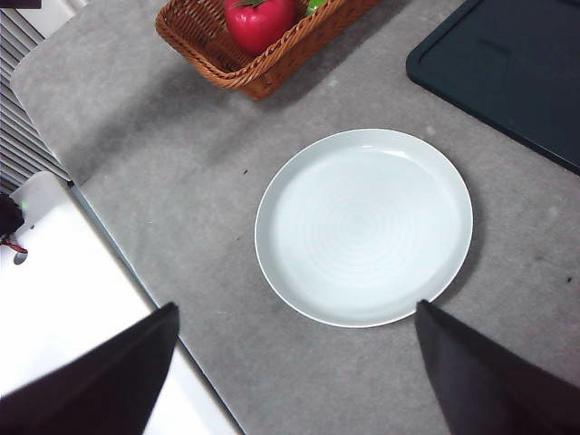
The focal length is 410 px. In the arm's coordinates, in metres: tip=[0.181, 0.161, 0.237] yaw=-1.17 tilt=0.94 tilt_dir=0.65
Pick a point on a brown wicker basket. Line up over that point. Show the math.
Brown wicker basket: at (264, 68)
Where the gripper would land: (390, 399)
Offset right in the image ≈ -0.082 m
Offset up in the image ≈ 0.293 m
Image right, in the arm's axes = (cos(yaw), sin(yaw)) = (cos(-1.17), sin(-1.17)) = (0.390, -0.921)
Image up, in the arm's axes = (-sin(yaw), cos(yaw)) = (0.921, 0.390)
Move = offset right · image right + offset up · image up = -0.082 · (0.390, -0.921) + 0.293 · (0.921, 0.390) = (0.238, 0.190) m
New position = tip + move = (0.181, 0.161) + (0.238, 0.190) = (0.419, 0.351) m
Distance to move = √(0.238² + 0.190²) = 0.305 m
Lined up to begin with (within 0.02 m)? 0.305 ≥ 0.02, so no
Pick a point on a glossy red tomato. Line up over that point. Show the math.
Glossy red tomato: at (260, 22)
Where the gripper would land: (390, 399)
Offset right in the image ≈ -0.088 m
Offset up in the image ≈ 0.360 m
Image right, in the arm's axes = (cos(yaw), sin(yaw)) = (cos(-1.17), sin(-1.17)) = (0.390, -0.921)
Image up, in the arm's axes = (-sin(yaw), cos(yaw)) = (0.921, 0.390)
Move = offset right · image right + offset up · image up = -0.088 · (0.390, -0.921) + 0.360 · (0.921, 0.390) = (0.297, 0.221) m
New position = tip + move = (0.181, 0.161) + (0.297, 0.221) = (0.478, 0.382) m
Distance to move = √(0.297² + 0.221²) = 0.370 m
Lined up to begin with (within 0.02 m)? 0.370 ≥ 0.02, so no
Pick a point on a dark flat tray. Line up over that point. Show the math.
Dark flat tray: at (507, 68)
Where the gripper would land: (390, 399)
Offset right in the image ≈ 0.140 m
Offset up in the image ≈ 0.277 m
Image right, in the arm's axes = (cos(yaw), sin(yaw)) = (cos(-1.17), sin(-1.17)) = (0.390, -0.921)
Image up, in the arm's axes = (-sin(yaw), cos(yaw)) = (0.921, 0.390)
Move = offset right · image right + offset up · image up = 0.140 · (0.390, -0.921) + 0.277 · (0.921, 0.390) = (0.310, -0.021) m
New position = tip + move = (0.181, 0.161) + (0.310, -0.021) = (0.491, 0.140) m
Distance to move = √(0.310² + (-0.021)²) = 0.311 m
Lined up to begin with (within 0.02 m)? 0.311 ≥ 0.02, so no
